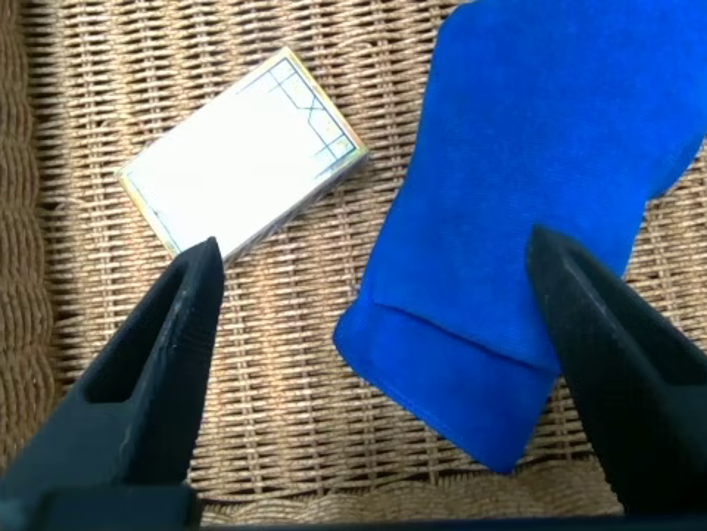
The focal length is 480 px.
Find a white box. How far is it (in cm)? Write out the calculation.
Position in the image: (242, 174)
Opposite edges: (154, 230), (330, 101)
Span in the image = sqrt((330 - 154)^2 + (230 - 101)^2) = 218 px
True span: about 9.7 cm
Depth = focal length * true span / span in the image = 480 * 9.7 / 218 = 21.4 cm
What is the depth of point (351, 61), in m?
0.23
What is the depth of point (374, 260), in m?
0.21
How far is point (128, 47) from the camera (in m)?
0.23
